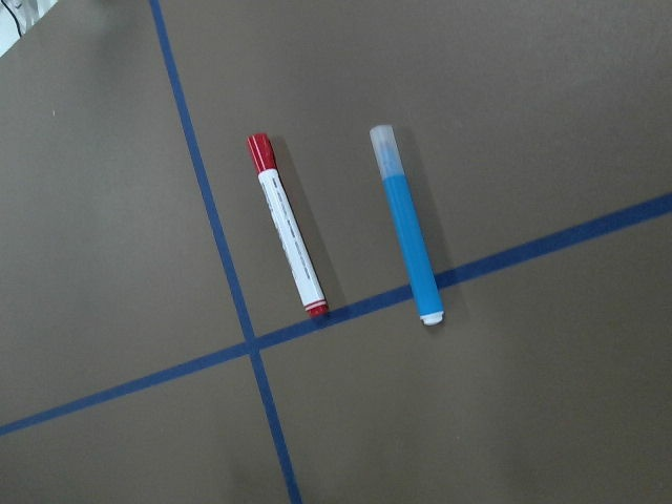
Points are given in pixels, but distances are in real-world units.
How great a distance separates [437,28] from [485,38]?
3.3 cm

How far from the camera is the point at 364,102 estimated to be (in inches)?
13.15

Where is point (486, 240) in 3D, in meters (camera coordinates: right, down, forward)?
(0.091, -0.006, 0.294)

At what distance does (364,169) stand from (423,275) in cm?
8.5

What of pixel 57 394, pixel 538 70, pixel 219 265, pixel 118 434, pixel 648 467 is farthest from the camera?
pixel 57 394

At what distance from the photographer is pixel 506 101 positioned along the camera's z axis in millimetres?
291

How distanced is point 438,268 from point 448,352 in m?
0.053

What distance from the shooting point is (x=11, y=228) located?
1.725ft

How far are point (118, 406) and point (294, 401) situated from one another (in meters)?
0.191

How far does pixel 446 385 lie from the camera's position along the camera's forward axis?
30.3 cm

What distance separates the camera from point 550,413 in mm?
275

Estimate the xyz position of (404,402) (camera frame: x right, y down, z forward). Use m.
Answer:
(0.045, 0.099, 0.315)

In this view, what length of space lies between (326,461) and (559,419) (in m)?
0.158

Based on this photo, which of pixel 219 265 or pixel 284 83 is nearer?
pixel 284 83

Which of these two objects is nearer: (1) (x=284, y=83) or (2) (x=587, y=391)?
(2) (x=587, y=391)

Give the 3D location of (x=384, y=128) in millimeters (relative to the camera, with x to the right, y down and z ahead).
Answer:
(32, -80, 320)

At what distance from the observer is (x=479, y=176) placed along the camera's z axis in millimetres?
297

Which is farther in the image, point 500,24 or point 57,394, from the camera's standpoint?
point 57,394

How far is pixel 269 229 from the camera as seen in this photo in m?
0.368

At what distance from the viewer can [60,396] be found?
1.569ft

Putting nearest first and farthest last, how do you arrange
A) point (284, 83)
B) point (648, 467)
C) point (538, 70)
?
1. point (648, 467)
2. point (538, 70)
3. point (284, 83)

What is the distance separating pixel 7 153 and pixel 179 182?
0.262 meters

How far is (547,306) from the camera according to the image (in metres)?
0.277
